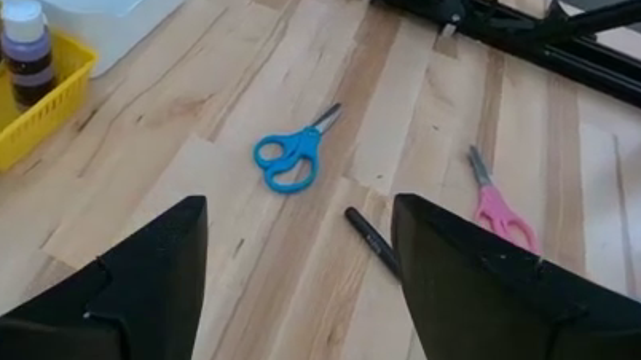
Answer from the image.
- If an outpainting tool extended the scene outward past the scissors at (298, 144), away from the white cap at (23, 8), which border would grow, right or left?
(A) left
(B) right
- B
- Trimming the image from the bottom edge upward, which of the white cap at (23, 8) or the scissors stays visible longer?
(A) the white cap
(B) the scissors
- A
- If the photo is rotated 90 degrees clockwise, which ends up farther left: the scissors or the white cap at (23, 8)?
(A) the scissors
(B) the white cap
- A
- Would a leftward sideways sweep of the gripper, in the camera's view, be the direction that could clip the white cap at (23, 8)?
(A) no
(B) yes
- B
